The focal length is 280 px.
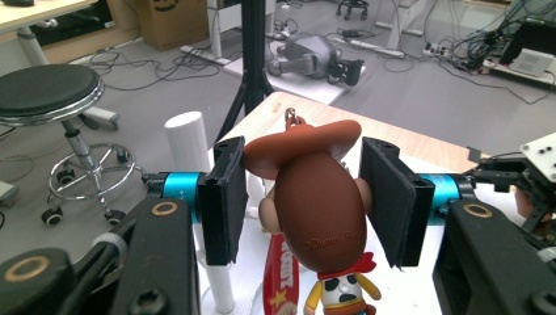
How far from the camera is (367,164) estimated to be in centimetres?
10.3

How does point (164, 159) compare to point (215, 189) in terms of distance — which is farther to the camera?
point (164, 159)

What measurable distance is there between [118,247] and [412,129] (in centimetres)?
184.2

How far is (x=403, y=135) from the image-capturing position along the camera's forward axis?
0.61m

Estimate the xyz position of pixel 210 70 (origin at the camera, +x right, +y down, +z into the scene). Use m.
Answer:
(-0.492, -0.639, 2.103)

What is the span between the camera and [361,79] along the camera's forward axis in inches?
84.70

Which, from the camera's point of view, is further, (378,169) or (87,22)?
(87,22)

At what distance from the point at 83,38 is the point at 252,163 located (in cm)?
263.6

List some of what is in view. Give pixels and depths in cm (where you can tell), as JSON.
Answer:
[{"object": "cowboy-doll keychain", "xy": [317, 197], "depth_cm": 8.8}, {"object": "red strap", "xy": [282, 276]}]

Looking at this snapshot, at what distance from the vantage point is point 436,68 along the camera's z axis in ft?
7.79

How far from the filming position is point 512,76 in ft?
7.73

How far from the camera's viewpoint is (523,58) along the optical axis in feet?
7.25

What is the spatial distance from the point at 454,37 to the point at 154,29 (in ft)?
8.96

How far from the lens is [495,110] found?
1.91 m

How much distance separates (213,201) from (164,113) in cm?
171.7

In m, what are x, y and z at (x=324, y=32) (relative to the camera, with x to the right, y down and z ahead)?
(0.484, -1.260, 2.871)

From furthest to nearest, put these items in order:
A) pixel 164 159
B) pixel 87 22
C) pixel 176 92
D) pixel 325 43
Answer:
pixel 87 22 → pixel 325 43 → pixel 176 92 → pixel 164 159

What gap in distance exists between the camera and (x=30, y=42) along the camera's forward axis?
1.34 metres
